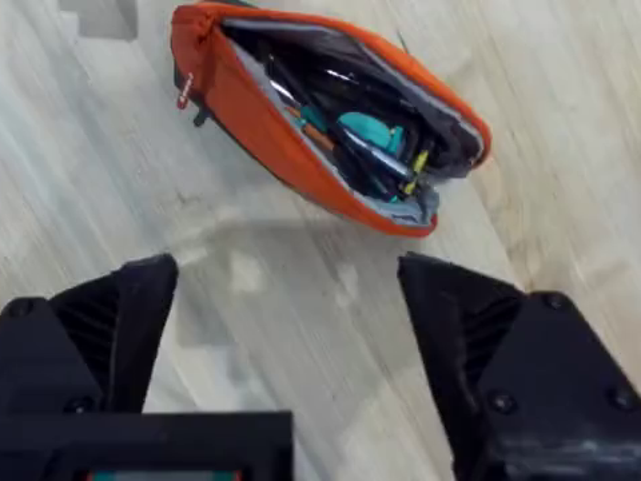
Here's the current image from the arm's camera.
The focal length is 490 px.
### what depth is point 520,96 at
40.6 cm

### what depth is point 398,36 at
38.7 cm

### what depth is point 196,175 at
37.5 cm

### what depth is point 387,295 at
40.6 cm

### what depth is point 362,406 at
41.2 cm

